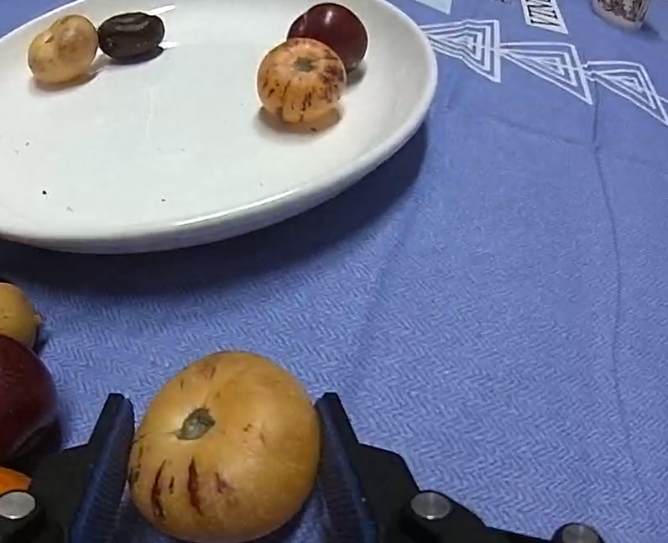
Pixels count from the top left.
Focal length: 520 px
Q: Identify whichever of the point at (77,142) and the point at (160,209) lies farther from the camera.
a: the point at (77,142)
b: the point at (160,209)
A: a: the point at (77,142)
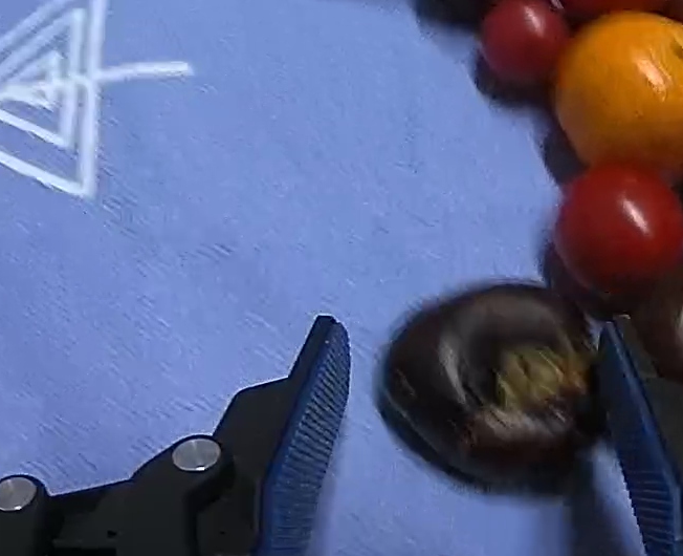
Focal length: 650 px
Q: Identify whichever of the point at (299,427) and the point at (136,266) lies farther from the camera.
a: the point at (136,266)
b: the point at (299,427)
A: a: the point at (136,266)
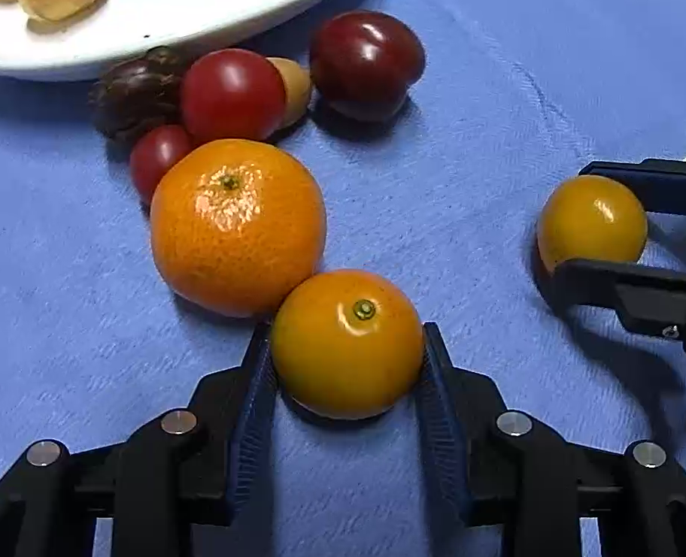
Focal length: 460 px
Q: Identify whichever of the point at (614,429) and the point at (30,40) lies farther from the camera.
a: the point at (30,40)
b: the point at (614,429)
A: a: the point at (30,40)
